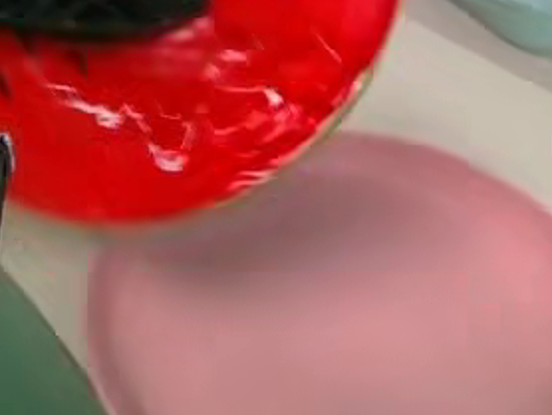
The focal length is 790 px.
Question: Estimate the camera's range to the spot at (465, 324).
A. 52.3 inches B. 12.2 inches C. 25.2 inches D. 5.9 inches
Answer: B

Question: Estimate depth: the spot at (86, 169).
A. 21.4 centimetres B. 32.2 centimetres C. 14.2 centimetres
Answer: A

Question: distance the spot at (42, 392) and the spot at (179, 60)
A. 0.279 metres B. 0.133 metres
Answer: B

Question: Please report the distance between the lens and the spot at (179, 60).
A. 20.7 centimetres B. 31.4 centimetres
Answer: A

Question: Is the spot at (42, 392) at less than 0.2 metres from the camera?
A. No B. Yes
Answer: A

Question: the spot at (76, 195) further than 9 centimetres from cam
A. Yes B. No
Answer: A

